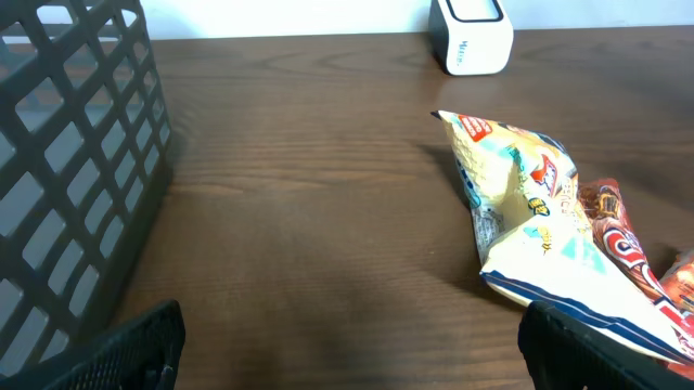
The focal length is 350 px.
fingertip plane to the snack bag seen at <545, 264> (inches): 3.1
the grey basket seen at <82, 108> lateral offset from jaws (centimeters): 13.3 to the left
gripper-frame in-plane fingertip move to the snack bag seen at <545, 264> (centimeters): 10.3 to the right, 4.1 down
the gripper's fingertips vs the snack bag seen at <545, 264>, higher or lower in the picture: lower
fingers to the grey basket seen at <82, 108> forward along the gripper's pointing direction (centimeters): 10.4
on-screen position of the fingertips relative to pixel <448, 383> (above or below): above
